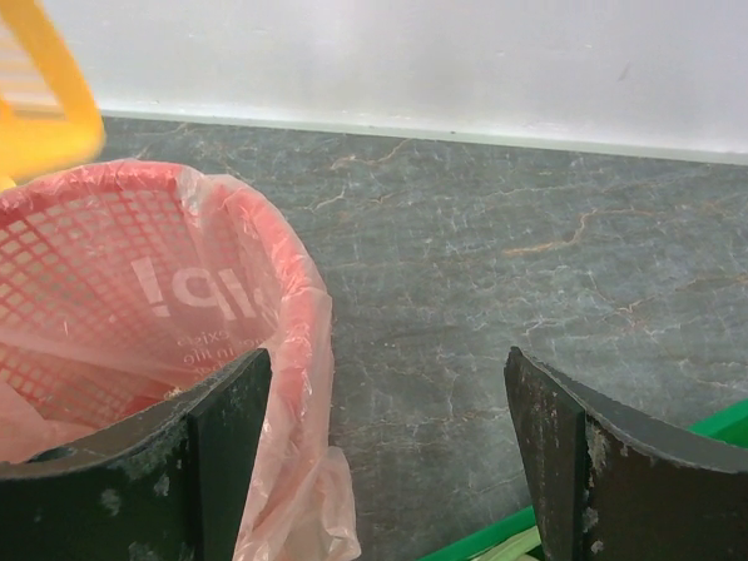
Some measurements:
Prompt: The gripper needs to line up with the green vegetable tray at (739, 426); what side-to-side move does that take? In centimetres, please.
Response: About 26.6 cm to the right.

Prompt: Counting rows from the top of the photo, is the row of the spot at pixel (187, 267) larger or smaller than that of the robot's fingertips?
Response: The row number is smaller for the spot at pixel (187, 267).

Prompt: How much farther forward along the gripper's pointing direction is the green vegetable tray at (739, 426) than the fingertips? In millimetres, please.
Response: It's 76 mm.

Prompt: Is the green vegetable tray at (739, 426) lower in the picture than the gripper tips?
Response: Yes.

